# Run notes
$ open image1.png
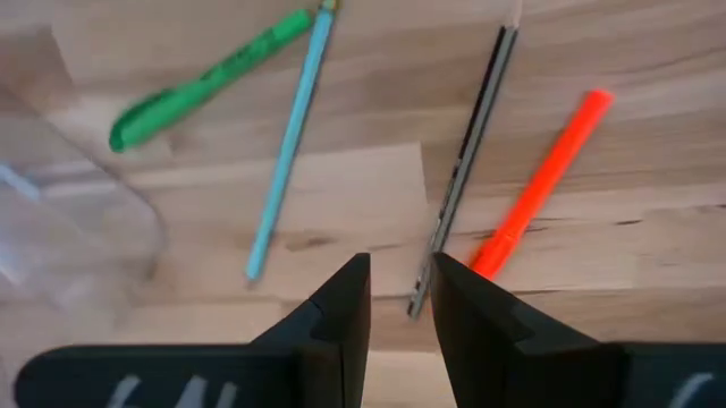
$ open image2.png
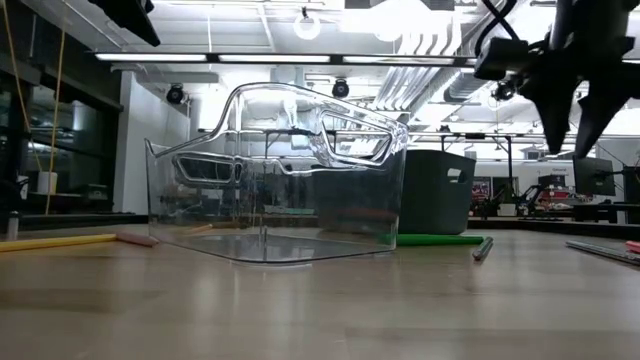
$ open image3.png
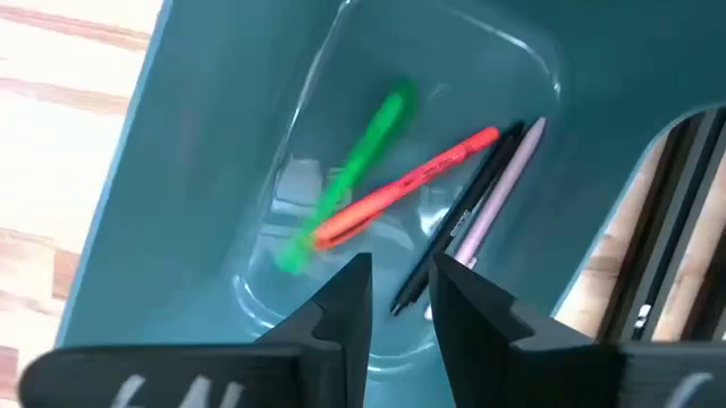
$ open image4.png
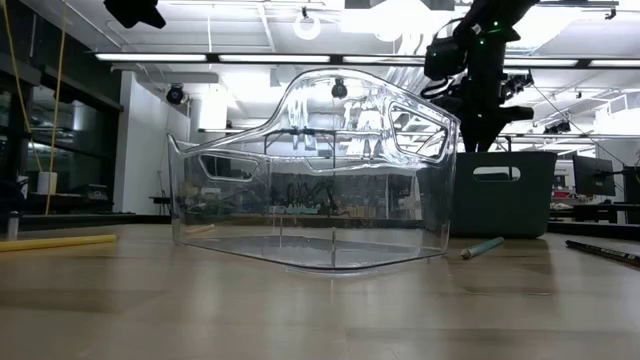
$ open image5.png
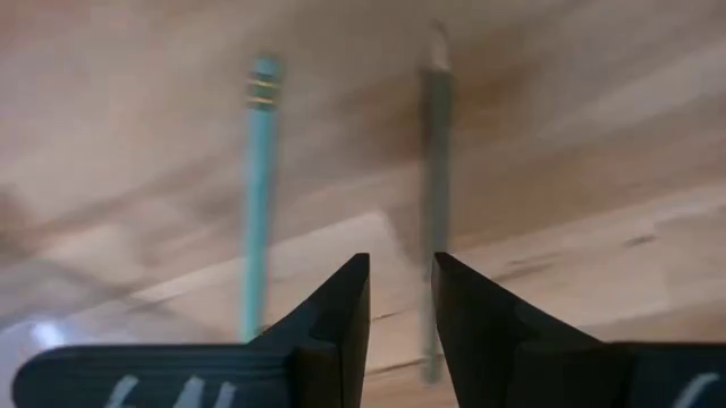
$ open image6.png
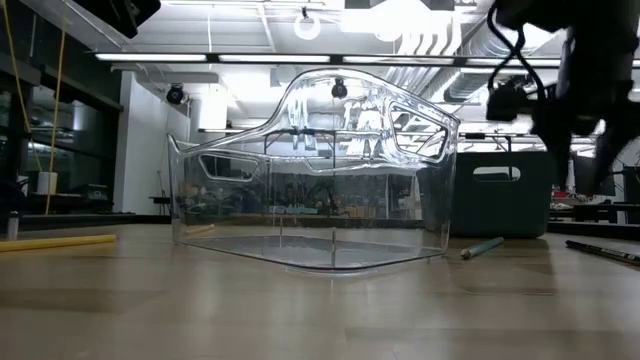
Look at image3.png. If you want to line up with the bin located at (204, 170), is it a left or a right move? left
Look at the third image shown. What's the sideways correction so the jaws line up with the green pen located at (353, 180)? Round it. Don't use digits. two centimetres left
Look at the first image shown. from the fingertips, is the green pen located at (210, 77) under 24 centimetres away yes
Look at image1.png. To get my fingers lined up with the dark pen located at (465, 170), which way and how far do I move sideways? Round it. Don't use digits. four centimetres right
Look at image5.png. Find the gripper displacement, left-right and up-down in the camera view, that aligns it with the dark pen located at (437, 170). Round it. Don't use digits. two centimetres right, one centimetre up
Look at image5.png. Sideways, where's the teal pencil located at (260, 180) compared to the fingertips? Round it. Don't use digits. six centimetres left
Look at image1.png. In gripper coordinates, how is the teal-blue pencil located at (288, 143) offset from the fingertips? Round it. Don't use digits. five centimetres left, two centimetres up, ten centimetres forward
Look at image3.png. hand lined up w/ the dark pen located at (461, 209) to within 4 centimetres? no
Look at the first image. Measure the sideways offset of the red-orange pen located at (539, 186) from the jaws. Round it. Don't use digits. seven centimetres right
